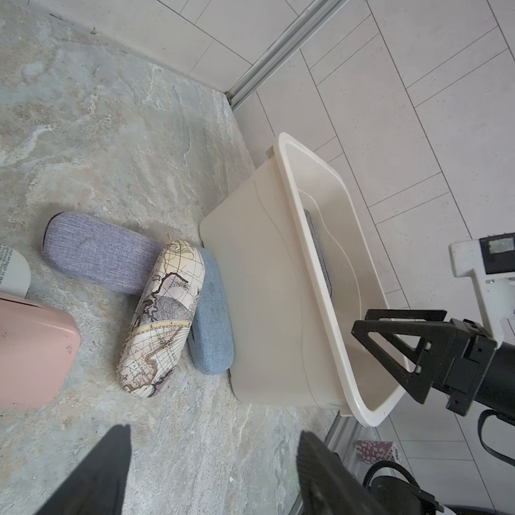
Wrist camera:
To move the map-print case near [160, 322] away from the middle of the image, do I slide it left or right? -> Left.
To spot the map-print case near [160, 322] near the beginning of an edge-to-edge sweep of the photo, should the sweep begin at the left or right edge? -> Left.
